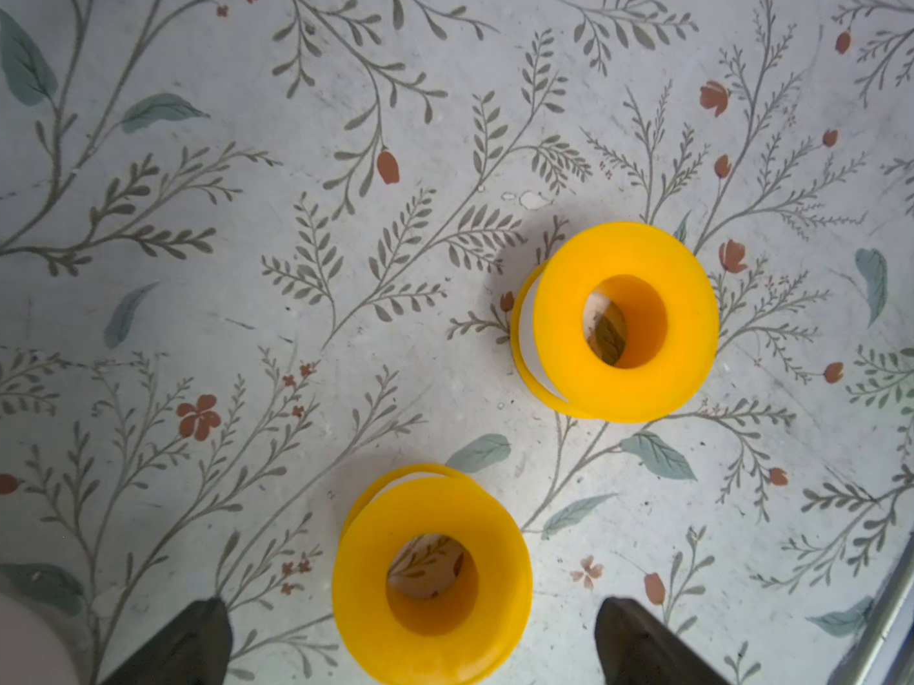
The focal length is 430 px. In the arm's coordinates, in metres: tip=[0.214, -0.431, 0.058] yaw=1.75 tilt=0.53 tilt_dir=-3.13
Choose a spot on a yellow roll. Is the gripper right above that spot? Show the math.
Yellow roll: at (426, 646)
Where the gripper would land: (411, 548)
Offset right in the image ≈ 0.002 m
Offset up in the image ≈ -0.021 m
Image right, in the arm's axes = (cos(yaw), sin(yaw)) = (cos(1.75), sin(1.75)) = (-0.178, 0.984)
Image up, in the arm's axes = (-sin(yaw), cos(yaw)) = (-0.984, -0.178)
Move = offset right × image right + offset up × image up = 0.002 × (-0.178, 0.984) + (-0.021) × (-0.984, -0.178) = (0.020, 0.006) m
Goal = tip + move = (0.214, -0.431) + (0.020, 0.006) = (0.234, -0.425) m
Distance to move = √(0.020² + 0.006²) = 0.021 m
Lined up (within 0.02 m)? 0.021 ≥ 0.02, so no
